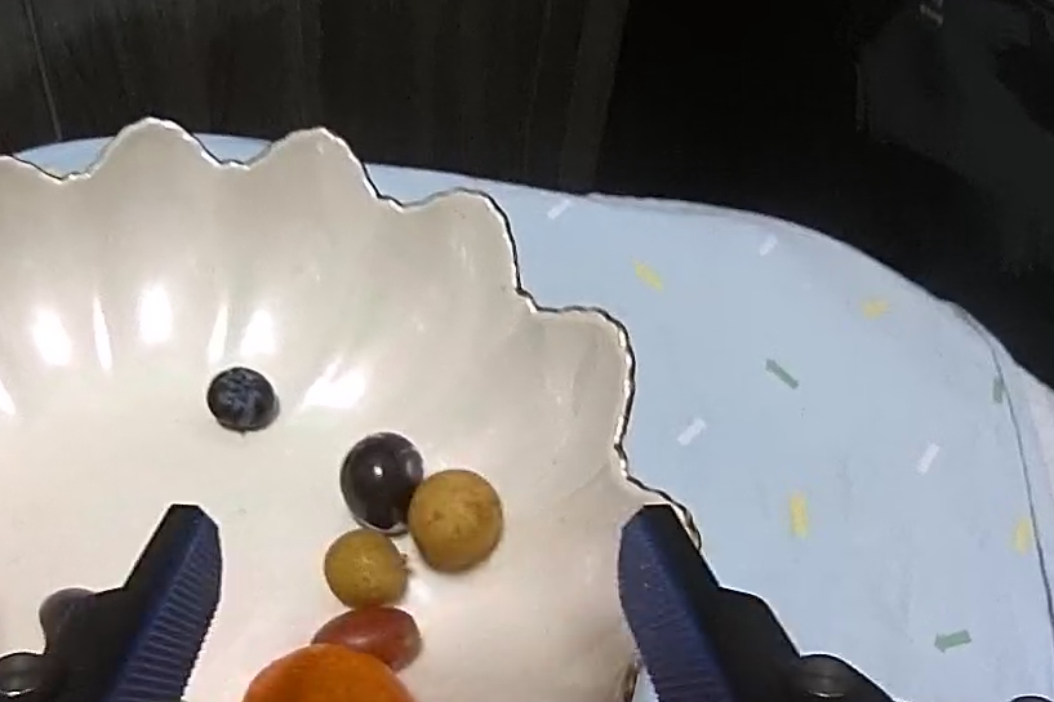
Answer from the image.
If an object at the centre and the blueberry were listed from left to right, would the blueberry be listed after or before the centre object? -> before
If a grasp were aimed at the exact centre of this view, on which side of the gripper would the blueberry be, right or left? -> left
